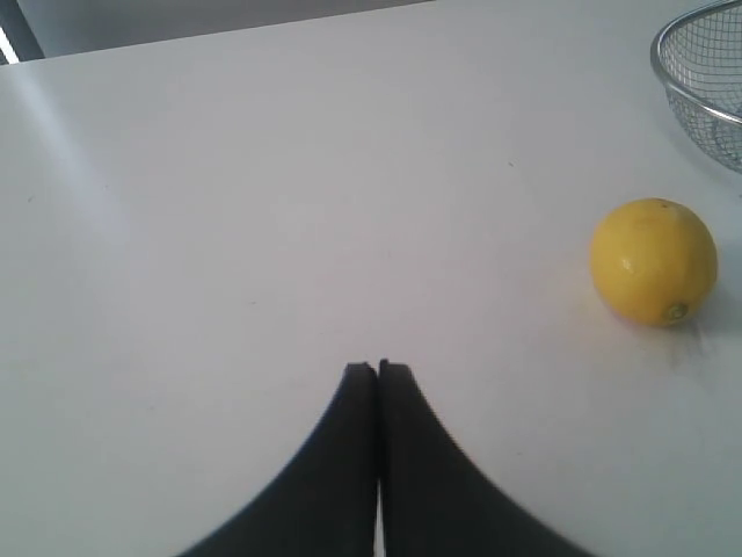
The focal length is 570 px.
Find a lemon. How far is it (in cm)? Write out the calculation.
Position in the image: (653, 250)
Edges: (653, 199), (653, 325)
Apparent size = 325 - 199 = 126 px
Actual size: about 6.0 cm
Distance from the camera = focal length * actual size / apparent size = 570 * 6.0 / 126 = 27.1 cm
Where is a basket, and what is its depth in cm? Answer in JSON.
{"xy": [697, 51], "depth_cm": 40.8}
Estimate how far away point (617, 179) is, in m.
0.376
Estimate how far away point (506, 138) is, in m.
0.426
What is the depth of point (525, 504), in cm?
22.2
